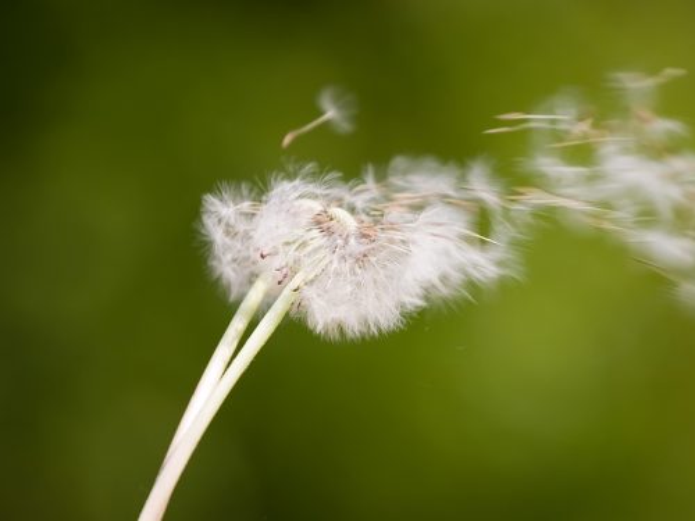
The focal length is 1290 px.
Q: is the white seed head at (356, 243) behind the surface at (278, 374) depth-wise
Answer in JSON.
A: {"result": false}
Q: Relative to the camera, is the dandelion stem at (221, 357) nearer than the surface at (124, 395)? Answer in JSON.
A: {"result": true}
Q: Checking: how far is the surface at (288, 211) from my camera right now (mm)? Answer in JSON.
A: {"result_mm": 174}
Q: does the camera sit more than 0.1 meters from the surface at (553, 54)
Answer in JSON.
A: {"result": true}
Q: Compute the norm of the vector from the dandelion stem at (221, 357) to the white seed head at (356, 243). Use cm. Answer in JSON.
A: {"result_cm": 2.3}
